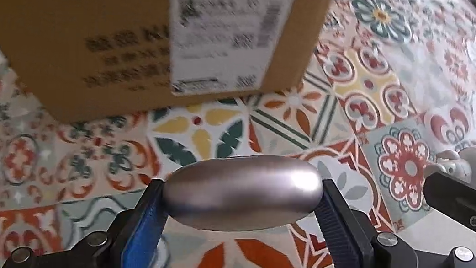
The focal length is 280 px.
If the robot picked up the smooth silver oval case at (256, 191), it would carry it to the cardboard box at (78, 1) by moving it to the left in the frame.
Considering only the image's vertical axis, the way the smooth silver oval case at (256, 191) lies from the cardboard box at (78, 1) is down.
